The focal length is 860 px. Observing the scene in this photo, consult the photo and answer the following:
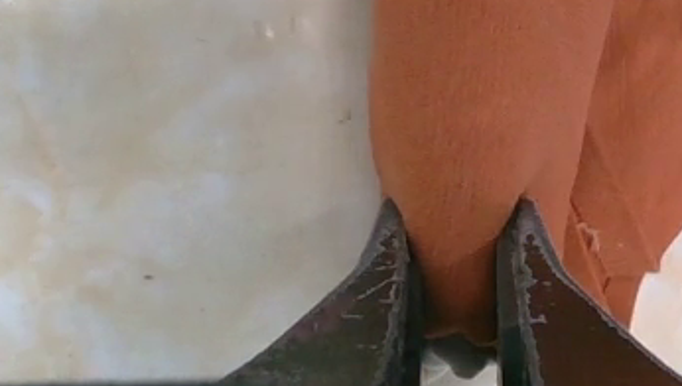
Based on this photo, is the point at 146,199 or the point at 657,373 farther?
the point at 146,199

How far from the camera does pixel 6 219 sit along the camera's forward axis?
137 millimetres

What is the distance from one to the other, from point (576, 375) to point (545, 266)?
3.4 cm

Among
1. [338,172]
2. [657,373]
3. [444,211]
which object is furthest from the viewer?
[338,172]

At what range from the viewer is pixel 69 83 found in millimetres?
137

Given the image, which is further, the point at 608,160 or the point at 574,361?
the point at 608,160

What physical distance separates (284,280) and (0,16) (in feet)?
0.201

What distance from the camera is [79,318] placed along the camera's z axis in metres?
0.142

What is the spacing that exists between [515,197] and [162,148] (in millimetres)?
57

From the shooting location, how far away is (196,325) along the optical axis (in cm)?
14.9

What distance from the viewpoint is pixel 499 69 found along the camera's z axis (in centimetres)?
12.8

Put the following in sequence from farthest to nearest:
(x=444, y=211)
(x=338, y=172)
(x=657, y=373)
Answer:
(x=338, y=172), (x=444, y=211), (x=657, y=373)

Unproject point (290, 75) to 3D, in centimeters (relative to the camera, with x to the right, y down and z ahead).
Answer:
(-0.8, -2.0, 15.0)

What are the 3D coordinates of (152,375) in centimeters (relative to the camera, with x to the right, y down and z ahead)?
(-2.9, 2.9, 14.8)

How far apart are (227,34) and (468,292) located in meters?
0.066

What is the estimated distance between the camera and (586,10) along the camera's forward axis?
136 mm

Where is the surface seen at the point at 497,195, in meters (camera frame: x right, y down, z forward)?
(0.024, 0.000, 0.128)

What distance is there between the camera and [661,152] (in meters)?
0.177

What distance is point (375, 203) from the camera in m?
0.159

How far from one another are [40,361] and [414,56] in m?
0.073

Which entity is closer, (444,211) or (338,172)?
(444,211)

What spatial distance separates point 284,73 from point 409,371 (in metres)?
0.080

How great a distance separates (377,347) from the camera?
0.087 metres
